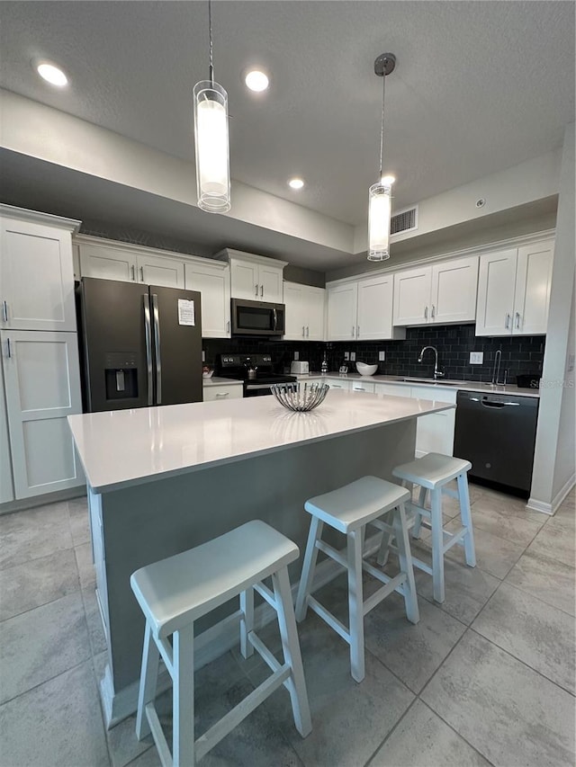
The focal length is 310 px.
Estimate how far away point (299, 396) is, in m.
1.69
